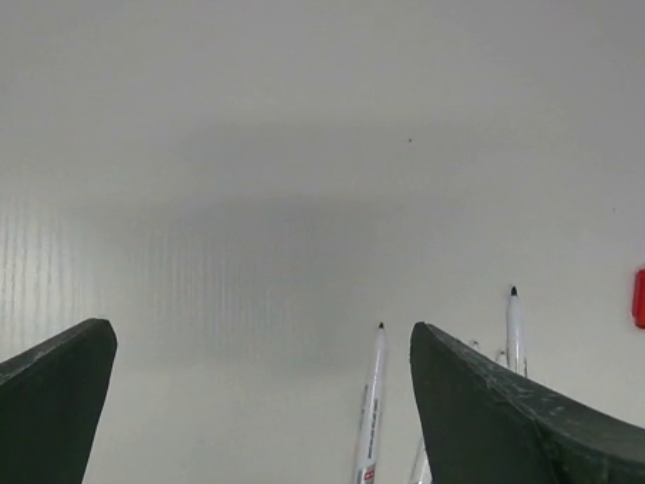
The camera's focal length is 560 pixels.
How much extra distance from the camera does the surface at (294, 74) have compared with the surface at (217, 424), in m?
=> The extra depth of the surface at (294, 74) over the surface at (217, 424) is 0.085 m.
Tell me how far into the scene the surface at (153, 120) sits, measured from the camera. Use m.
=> Looking through the camera, the surface at (153, 120) is about 0.324 m away.
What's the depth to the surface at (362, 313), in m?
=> The distance between the lens and the surface at (362, 313) is 0.317 m.
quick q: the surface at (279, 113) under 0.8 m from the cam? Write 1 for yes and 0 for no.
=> 1
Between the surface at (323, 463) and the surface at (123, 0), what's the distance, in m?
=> The surface at (323, 463) and the surface at (123, 0) sit about 0.301 m from each other.
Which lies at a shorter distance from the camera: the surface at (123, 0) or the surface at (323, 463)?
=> Depth-wise, of the surface at (123, 0) and the surface at (323, 463), the nearer is the surface at (323, 463).
